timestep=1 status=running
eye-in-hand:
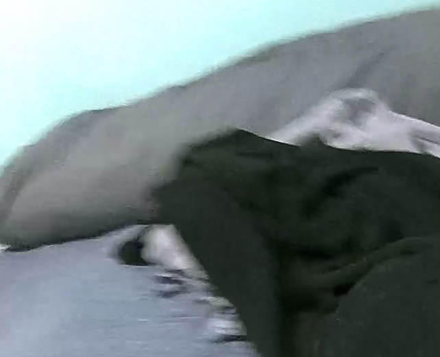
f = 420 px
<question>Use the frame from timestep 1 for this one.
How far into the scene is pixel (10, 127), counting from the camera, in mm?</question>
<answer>The distance from the camera to pixel (10, 127) is 1381 mm.</answer>
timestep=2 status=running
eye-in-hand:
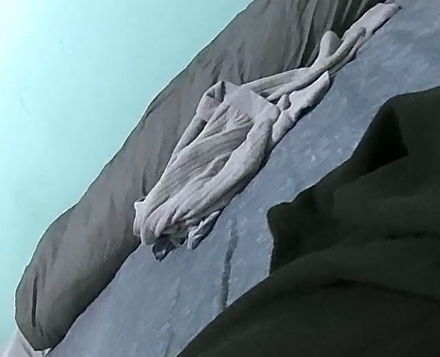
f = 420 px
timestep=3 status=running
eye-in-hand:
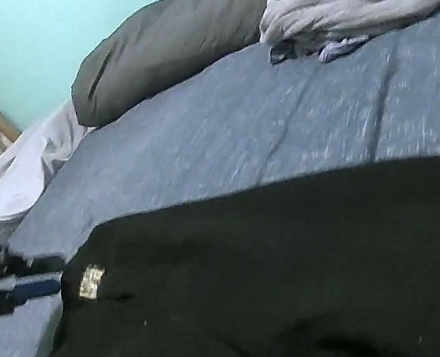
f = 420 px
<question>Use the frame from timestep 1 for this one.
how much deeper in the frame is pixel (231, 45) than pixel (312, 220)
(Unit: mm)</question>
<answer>Subtracting the depth of pixel (312, 220) from that of pixel (231, 45) gives 582 mm.</answer>
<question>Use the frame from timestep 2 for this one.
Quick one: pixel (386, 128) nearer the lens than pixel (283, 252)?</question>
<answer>Yes.</answer>
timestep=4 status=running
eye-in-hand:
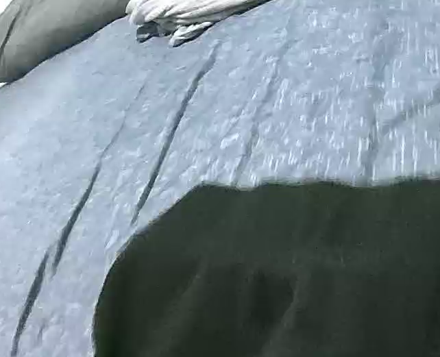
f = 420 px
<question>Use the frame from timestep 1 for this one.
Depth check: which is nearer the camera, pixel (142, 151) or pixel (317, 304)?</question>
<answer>Of pixel (142, 151) and pixel (317, 304), the shallower in depth is pixel (317, 304).</answer>
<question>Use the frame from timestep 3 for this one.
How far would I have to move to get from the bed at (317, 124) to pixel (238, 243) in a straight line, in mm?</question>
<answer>A straight line from the bed at (317, 124) to pixel (238, 243) would be 184 mm long.</answer>
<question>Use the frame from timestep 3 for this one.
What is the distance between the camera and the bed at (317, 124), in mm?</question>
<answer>The bed at (317, 124) appears at a camera distance of 400 mm.</answer>
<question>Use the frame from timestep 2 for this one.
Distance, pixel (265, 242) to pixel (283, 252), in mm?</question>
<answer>Pixel (283, 252) lies at a distance from pixel (265, 242) of about 134 mm.</answer>
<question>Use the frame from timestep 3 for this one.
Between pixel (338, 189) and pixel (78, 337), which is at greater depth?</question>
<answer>Of the two, pixel (338, 189) and pixel (78, 337), the farther is pixel (78, 337).</answer>
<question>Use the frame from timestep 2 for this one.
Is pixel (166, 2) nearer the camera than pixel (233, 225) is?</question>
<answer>No.</answer>
